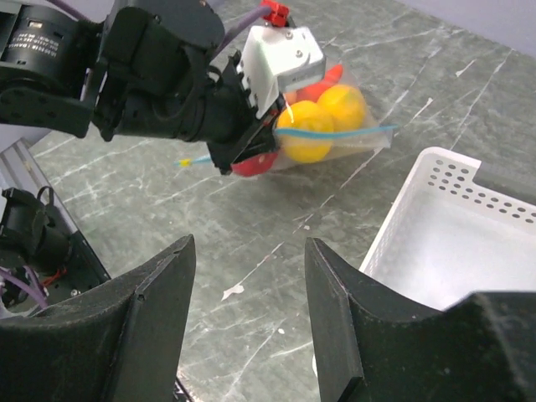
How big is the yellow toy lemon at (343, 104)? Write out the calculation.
Actual span ~ 6.4 cm
Endpoints: (331, 87), (359, 127)
Span in the image = sqrt((359 - 331)**2 + (127 - 87)**2) = 49 px
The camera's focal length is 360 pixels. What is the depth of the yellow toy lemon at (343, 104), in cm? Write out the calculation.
Depth = focal length * actual span / span in the image = 360 * 6.4 / 49 = 47.0 cm
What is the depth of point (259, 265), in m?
0.499
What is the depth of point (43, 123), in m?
0.260
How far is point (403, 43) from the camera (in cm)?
63.3
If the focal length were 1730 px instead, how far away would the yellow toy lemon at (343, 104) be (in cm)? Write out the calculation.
Depth = focal length * actual span / span in the image = 1730 * 6.4 / 49 = 226.0 cm
